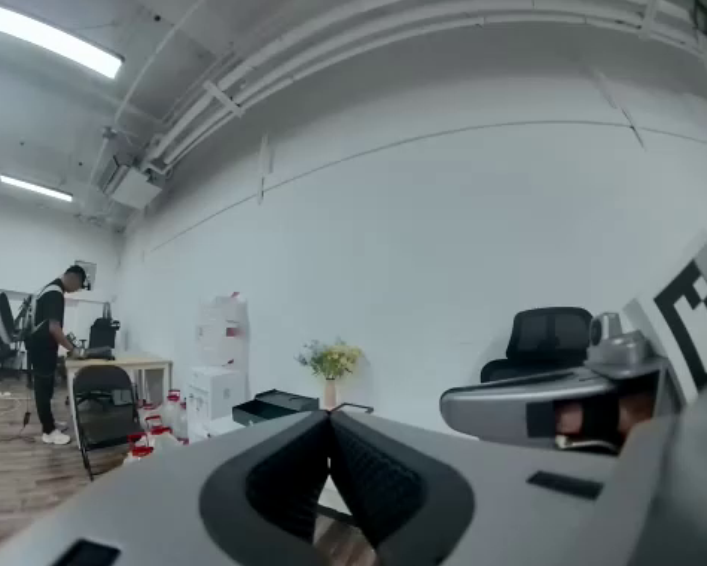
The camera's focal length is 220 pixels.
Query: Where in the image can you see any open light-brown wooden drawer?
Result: Not found.
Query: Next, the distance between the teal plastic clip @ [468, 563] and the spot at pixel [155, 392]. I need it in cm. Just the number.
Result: Teal plastic clip not visible.
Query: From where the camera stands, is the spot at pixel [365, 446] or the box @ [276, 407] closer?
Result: spot at pixel [365, 446]
